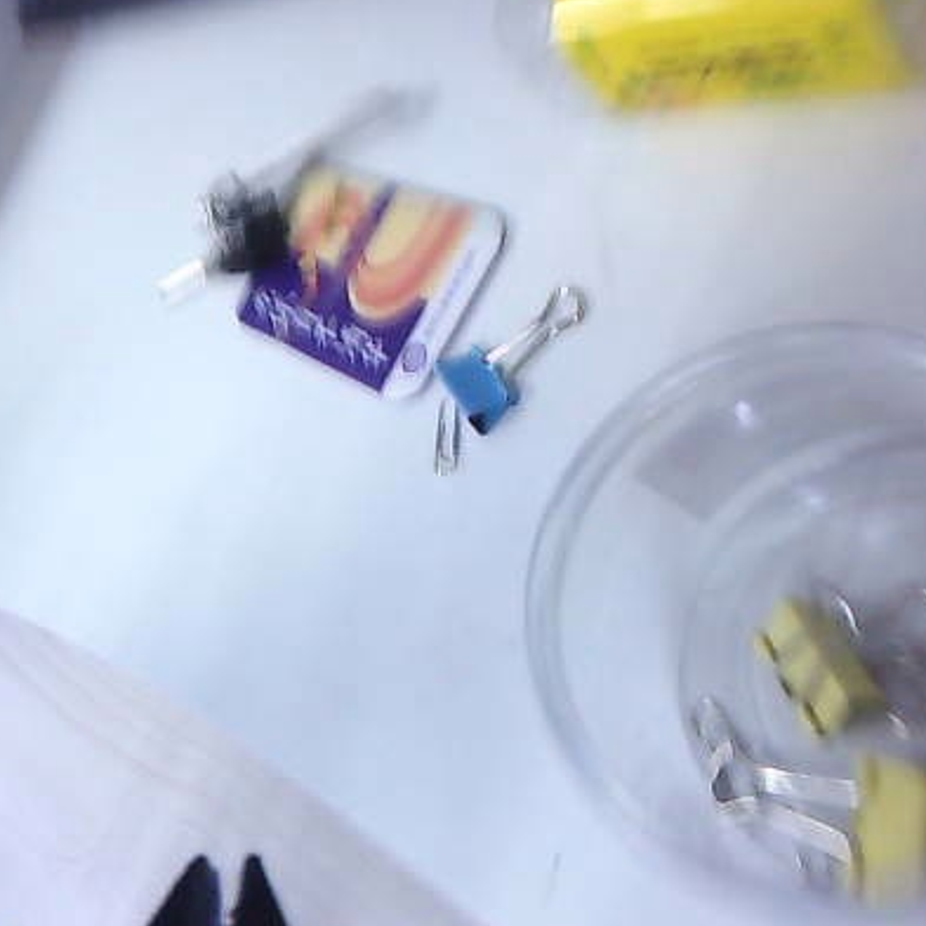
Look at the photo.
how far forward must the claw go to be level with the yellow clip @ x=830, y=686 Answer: ~0.105 m
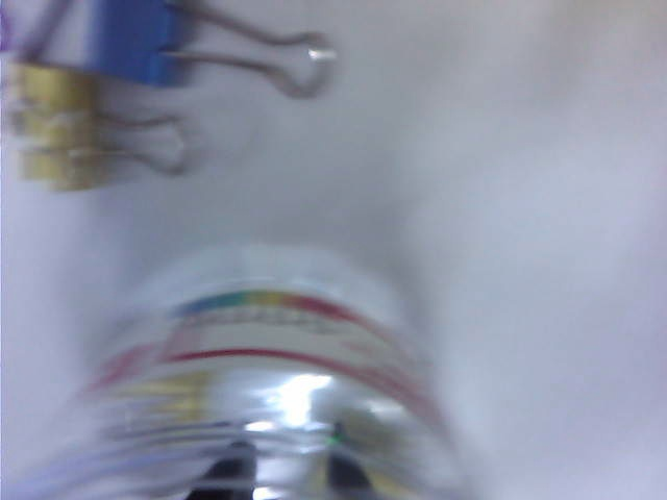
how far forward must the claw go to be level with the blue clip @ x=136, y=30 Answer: ~0.046 m
